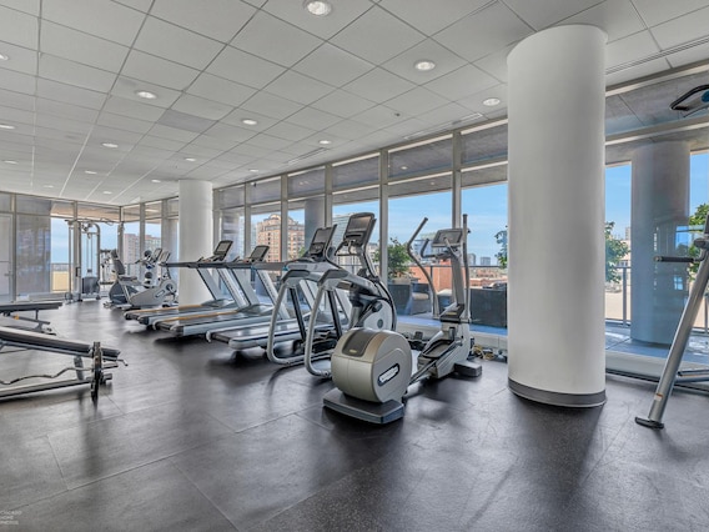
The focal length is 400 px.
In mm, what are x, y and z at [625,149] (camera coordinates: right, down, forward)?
(3068, -1320, 4439)

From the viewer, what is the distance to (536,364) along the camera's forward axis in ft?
11.4

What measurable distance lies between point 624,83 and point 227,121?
15.9 feet

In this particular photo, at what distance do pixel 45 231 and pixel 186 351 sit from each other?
9.77 m

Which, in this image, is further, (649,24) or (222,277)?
(222,277)

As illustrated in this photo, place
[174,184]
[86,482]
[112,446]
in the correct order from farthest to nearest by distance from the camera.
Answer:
[174,184], [112,446], [86,482]

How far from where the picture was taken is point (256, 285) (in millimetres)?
10385

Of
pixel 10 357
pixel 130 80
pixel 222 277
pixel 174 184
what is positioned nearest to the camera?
pixel 130 80

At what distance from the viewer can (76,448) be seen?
259cm

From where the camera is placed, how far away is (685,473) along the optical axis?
2263 mm

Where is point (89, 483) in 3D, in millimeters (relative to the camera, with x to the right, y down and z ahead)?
(-1452, 1193, 2180)

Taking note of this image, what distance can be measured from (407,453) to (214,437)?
134 cm

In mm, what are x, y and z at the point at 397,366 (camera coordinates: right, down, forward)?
(350, 814, 3202)

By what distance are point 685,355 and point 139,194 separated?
1225 centimetres

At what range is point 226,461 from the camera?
243cm

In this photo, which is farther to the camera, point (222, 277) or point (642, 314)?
point (222, 277)

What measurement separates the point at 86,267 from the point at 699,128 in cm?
1490

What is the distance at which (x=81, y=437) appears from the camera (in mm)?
2753

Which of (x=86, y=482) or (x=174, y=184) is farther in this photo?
(x=174, y=184)

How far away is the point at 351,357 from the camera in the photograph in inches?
123

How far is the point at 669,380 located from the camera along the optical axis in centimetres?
291

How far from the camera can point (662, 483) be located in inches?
85.4

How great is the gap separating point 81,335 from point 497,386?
654 centimetres
